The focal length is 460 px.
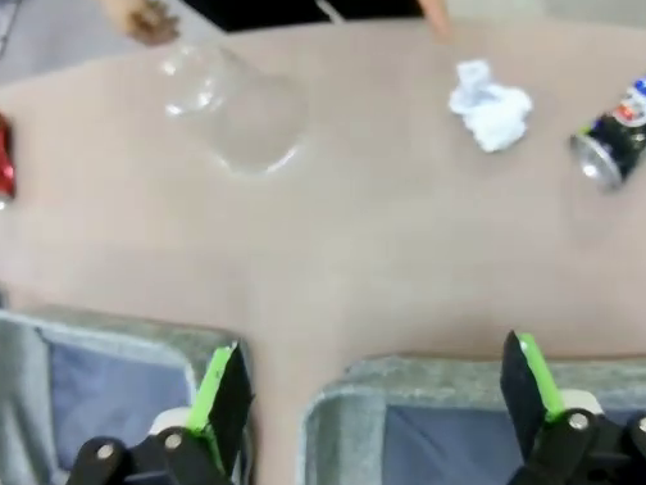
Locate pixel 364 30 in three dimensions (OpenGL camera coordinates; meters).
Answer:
(0.035, 0.184, -0.379)

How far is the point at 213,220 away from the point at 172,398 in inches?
6.53

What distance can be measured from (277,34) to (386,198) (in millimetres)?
189

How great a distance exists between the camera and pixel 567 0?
3.672 feet

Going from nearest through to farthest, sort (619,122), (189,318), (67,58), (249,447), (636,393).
(636,393) → (619,122) → (249,447) → (189,318) → (67,58)

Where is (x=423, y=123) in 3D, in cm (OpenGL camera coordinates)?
(7.9, 9.3, -35.6)

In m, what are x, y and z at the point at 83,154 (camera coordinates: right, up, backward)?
(-0.265, 0.095, -0.467)

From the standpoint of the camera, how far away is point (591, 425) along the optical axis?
0.286 feet

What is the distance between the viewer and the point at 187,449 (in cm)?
9.5

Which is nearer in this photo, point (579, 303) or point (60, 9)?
point (579, 303)

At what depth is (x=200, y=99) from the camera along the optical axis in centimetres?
29.9

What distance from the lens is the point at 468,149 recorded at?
1.127ft

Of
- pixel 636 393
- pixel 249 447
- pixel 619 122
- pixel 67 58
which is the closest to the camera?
pixel 636 393

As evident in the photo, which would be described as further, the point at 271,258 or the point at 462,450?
the point at 271,258

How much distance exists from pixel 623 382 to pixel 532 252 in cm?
12.0

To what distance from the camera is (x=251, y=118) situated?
1.314 feet

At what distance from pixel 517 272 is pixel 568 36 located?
7.90 inches

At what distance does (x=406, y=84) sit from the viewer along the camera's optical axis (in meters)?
0.363

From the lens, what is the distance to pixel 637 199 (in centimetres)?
29.8

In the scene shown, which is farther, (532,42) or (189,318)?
(189,318)

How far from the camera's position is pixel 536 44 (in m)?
0.332

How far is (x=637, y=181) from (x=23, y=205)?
638mm

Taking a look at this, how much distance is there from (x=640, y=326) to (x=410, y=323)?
0.178 m
